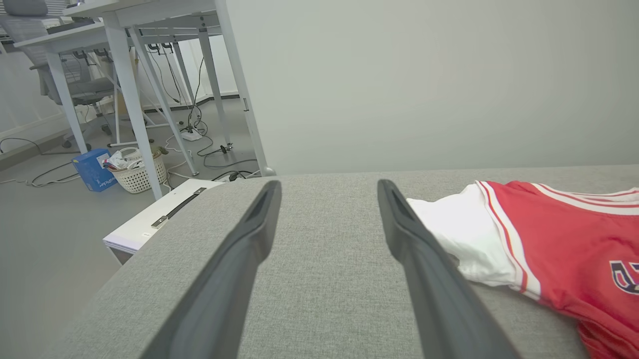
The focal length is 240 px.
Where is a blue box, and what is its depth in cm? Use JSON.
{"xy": [98, 178], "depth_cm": 125.6}
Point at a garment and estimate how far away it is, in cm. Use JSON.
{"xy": [540, 240], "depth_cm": 23.0}
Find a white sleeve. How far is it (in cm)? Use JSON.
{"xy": [456, 218], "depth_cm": 26.3}
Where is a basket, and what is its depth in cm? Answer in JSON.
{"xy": [132, 178], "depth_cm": 117.2}
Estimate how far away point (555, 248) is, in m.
0.22
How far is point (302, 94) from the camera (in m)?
0.60
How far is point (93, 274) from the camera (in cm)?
78.2
